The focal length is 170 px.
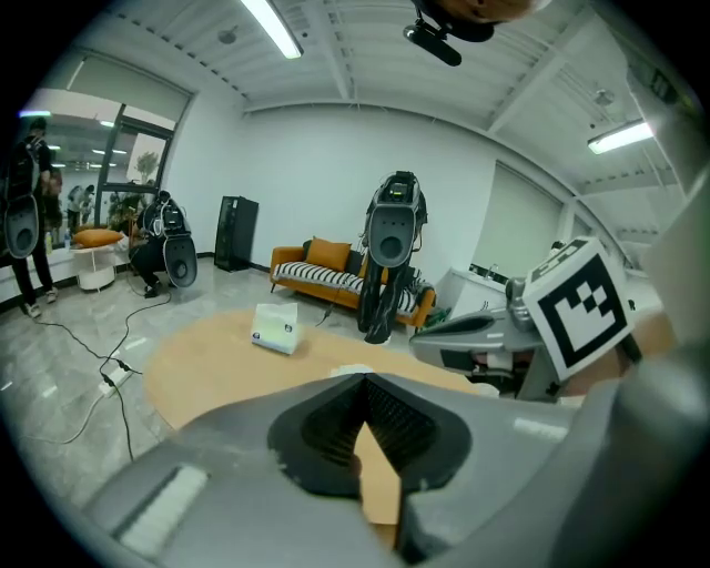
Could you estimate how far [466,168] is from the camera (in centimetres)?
158.6

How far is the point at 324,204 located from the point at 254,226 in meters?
1.151

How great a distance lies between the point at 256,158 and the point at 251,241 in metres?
1.296

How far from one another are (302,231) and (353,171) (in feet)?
3.327

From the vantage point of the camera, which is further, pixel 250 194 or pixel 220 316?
pixel 250 194

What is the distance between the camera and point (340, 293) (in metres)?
1.554

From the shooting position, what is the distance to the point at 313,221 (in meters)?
2.059

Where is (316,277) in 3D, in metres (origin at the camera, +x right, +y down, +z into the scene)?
(-0.411, -0.104, 1.555)

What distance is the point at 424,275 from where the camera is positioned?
202.1 centimetres

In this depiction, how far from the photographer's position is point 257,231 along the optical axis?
87.10 inches

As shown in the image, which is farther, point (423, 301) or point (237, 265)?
point (237, 265)

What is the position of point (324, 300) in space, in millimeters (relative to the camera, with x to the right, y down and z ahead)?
(-426, 136, 1977)

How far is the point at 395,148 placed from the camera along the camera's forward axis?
5.471 feet

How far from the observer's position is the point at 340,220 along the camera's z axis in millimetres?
2005

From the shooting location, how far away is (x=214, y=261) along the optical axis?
200.2cm

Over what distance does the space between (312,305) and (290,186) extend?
5.392ft

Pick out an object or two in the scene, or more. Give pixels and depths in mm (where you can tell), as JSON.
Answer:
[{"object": "orange sofa", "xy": [322, 272], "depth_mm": 1683}, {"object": "tall black-and-grey machine", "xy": [389, 254]}, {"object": "black cabinet", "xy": [234, 232], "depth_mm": 1866}]

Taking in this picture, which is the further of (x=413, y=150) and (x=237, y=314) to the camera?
(x=413, y=150)
